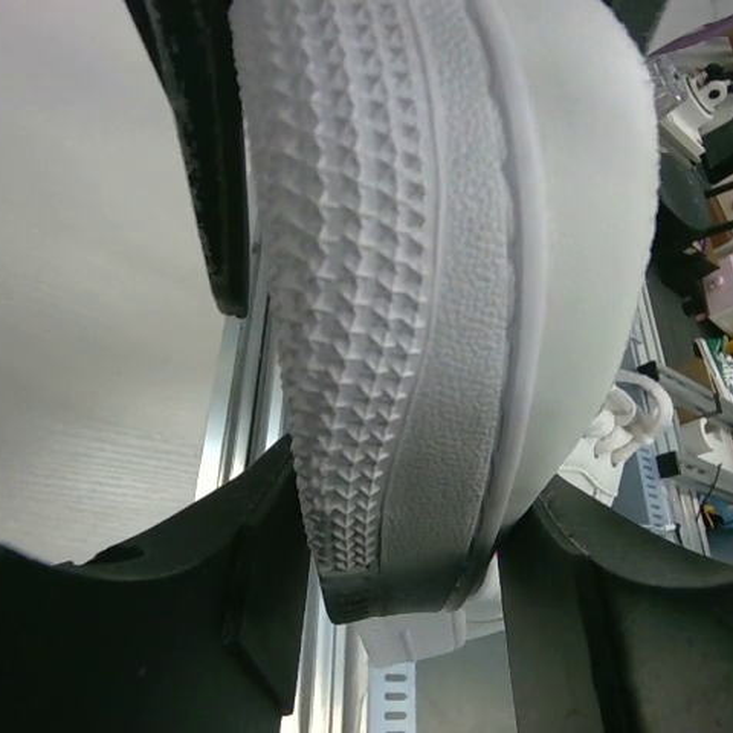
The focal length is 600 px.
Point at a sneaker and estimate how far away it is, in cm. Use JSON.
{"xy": [448, 222], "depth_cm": 6.4}
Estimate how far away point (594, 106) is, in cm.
6.4
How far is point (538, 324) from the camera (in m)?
0.07
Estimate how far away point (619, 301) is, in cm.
7.2
